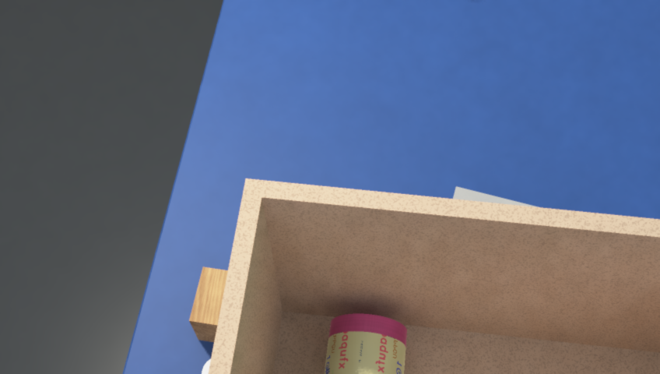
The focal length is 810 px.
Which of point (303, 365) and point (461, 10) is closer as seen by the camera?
point (303, 365)

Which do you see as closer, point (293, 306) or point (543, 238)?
point (543, 238)

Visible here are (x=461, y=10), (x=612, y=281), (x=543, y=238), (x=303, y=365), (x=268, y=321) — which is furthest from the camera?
(x=461, y=10)

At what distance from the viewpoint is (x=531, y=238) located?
0.537 metres

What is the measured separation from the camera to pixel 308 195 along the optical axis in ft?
1.743

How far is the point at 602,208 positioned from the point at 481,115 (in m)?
0.150

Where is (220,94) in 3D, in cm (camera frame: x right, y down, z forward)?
(-11.4, -9.6, 83.9)

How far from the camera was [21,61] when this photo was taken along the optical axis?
1.717m

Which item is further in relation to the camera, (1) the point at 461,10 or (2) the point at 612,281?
(1) the point at 461,10

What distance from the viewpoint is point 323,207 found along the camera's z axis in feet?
1.751

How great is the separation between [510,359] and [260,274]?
262 millimetres

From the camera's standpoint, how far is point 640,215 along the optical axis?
0.767m

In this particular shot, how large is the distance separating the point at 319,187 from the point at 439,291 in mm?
162

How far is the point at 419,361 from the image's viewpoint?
698 millimetres

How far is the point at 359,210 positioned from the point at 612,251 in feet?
0.563

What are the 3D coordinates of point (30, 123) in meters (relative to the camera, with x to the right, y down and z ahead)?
(-0.607, -0.129, 1.641)

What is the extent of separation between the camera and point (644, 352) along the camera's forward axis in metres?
0.700

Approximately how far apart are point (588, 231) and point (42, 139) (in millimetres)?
1336

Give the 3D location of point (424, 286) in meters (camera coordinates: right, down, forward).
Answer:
(0.074, 0.078, 0.632)

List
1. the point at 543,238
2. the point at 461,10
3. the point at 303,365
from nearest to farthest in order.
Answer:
the point at 543,238
the point at 303,365
the point at 461,10

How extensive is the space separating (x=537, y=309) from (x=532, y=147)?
21.2cm

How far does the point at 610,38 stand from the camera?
0.869 meters

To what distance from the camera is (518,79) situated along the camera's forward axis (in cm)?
84.5
